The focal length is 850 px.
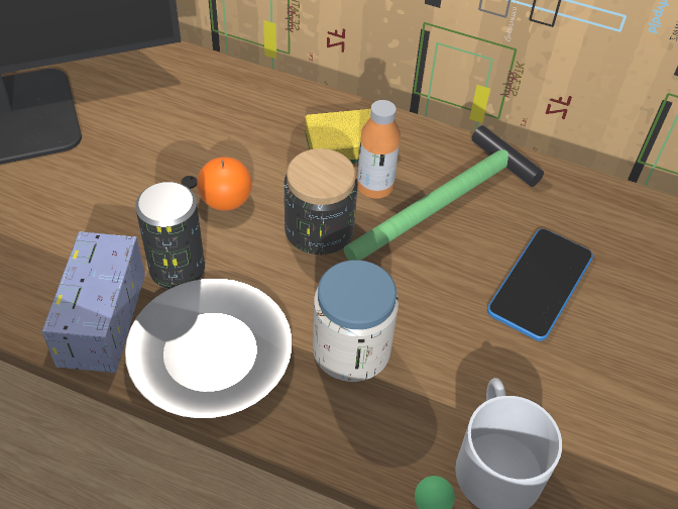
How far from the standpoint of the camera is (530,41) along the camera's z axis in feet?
4.06

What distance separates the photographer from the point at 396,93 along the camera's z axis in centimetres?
141.1

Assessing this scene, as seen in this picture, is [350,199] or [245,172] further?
[245,172]

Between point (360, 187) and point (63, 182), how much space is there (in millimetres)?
387

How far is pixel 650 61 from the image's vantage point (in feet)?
3.88

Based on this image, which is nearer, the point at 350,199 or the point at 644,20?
the point at 350,199

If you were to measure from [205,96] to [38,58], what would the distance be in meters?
0.23

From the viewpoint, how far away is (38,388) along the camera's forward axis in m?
1.91

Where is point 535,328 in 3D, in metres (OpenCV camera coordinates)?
(0.229, 0.086, 0.985)

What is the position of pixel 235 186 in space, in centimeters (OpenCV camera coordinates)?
(-12.7, -8.4, 104.8)

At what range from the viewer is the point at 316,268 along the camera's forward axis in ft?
3.41

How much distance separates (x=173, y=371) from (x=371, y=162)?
355 millimetres

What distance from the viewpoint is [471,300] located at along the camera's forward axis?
1.02 m

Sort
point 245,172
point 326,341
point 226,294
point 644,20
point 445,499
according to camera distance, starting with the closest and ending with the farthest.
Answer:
point 445,499 < point 326,341 < point 226,294 < point 245,172 < point 644,20

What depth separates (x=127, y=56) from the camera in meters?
1.27

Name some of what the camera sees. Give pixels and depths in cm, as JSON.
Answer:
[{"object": "phone", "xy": [540, 284], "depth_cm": 102.6}, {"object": "ball", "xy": [434, 494], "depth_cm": 82.1}, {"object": "hammer", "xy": [449, 192], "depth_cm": 109.5}, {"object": "jar", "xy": [354, 320], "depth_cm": 85.2}]

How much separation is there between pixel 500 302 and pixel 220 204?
36.3 centimetres

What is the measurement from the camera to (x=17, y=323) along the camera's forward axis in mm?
971
